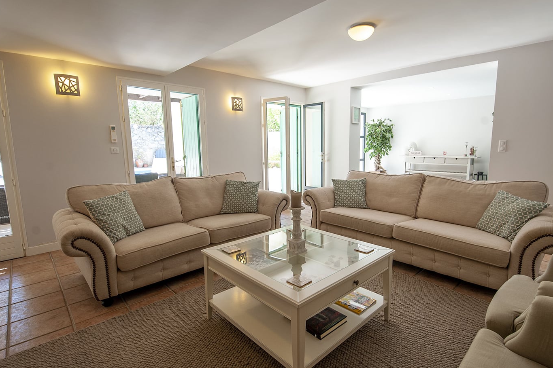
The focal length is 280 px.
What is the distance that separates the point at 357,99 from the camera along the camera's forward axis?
559 centimetres

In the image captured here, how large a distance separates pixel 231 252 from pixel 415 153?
7.90 metres

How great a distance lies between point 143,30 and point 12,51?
5.89 feet

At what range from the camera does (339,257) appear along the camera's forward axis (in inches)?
73.5

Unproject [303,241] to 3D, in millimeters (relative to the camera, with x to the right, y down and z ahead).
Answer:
(205, 432, 2075)

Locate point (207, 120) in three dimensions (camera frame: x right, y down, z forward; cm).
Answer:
(-114, -106, 466)

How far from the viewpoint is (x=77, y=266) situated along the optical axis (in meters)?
3.09

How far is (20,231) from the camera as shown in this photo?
11.1 ft

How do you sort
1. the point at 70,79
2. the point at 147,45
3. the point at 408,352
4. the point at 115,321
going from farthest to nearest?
the point at 70,79
the point at 147,45
the point at 115,321
the point at 408,352

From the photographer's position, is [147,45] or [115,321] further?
[147,45]

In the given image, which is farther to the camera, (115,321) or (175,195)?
(175,195)

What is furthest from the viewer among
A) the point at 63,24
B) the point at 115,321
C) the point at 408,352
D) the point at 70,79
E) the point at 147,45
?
the point at 70,79

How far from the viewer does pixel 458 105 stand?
7417 mm

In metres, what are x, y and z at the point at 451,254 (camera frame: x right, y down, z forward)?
(1.54, 0.62, 2.38)

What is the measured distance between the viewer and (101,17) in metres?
2.32

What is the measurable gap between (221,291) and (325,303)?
126cm

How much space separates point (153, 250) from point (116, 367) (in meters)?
0.91

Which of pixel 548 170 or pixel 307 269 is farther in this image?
pixel 548 170

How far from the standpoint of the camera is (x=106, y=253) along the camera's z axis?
2.16 meters

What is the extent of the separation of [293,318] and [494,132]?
4.02 meters

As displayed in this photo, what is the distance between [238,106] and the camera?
5012 mm

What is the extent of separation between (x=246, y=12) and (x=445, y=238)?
2.54 m

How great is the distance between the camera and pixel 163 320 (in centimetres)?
204
